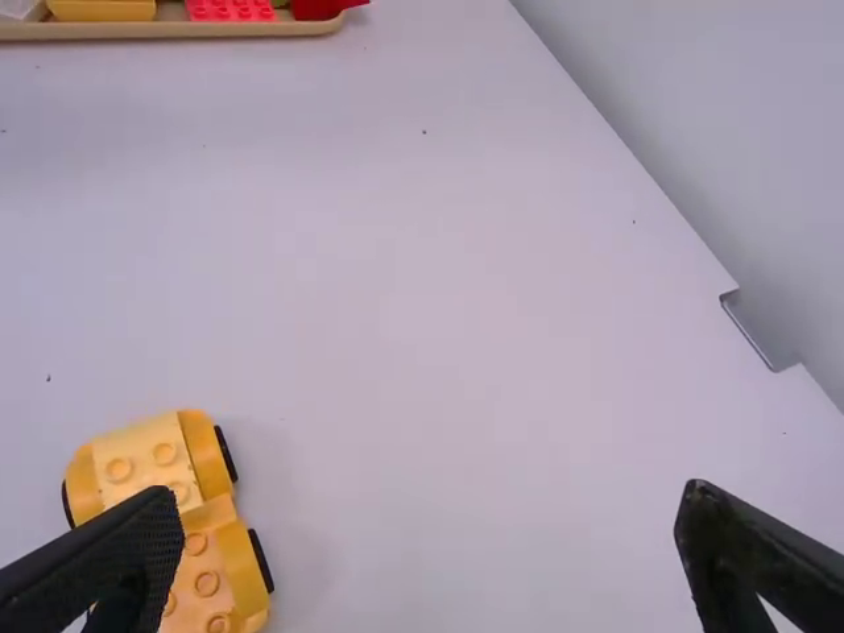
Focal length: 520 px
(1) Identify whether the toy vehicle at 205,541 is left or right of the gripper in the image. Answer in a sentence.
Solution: Relative to the gripper, the toy vehicle at 205,541 is on the left.
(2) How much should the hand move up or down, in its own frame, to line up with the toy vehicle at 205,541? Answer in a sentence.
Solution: The up/down offset of the toy vehicle at 205,541 from the tool axis, in the gripper frame, is 3.5 in down.
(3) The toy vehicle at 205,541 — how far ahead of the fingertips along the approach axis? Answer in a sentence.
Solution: The forward offset of the toy vehicle at 205,541 from the gripper's fingertips along the gripper's axis is 2.8 in.
